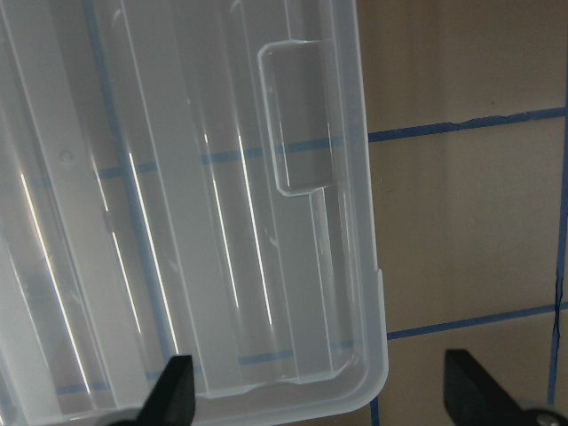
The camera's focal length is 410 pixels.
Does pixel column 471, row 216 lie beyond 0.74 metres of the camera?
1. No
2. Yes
1.

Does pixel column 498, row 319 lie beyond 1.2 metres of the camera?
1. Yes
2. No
2.

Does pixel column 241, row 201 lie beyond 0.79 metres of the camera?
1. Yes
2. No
2.

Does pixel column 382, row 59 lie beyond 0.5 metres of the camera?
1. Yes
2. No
2.

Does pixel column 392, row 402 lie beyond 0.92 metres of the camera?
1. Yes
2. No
2.

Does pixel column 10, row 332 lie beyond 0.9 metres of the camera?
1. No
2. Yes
1.

